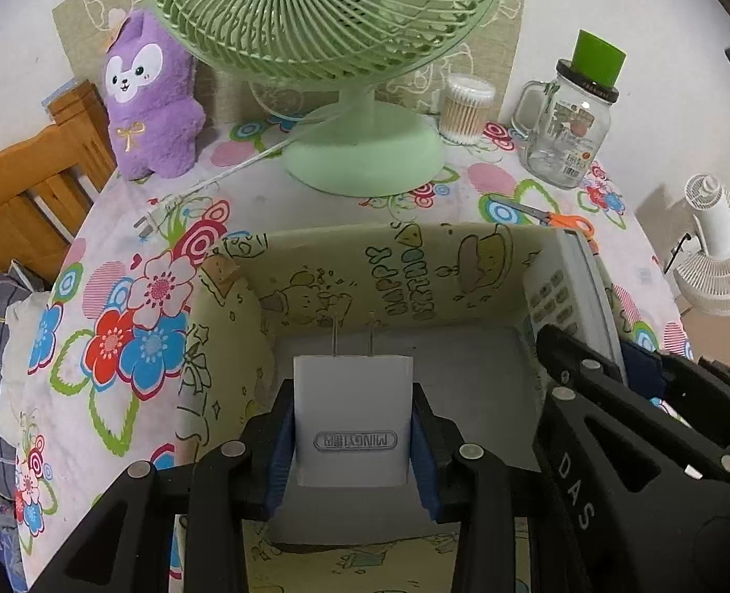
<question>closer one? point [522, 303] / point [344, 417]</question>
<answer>point [344, 417]</answer>
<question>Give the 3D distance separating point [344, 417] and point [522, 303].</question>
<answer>140 mm</answer>
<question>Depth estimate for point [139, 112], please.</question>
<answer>230 mm</answer>
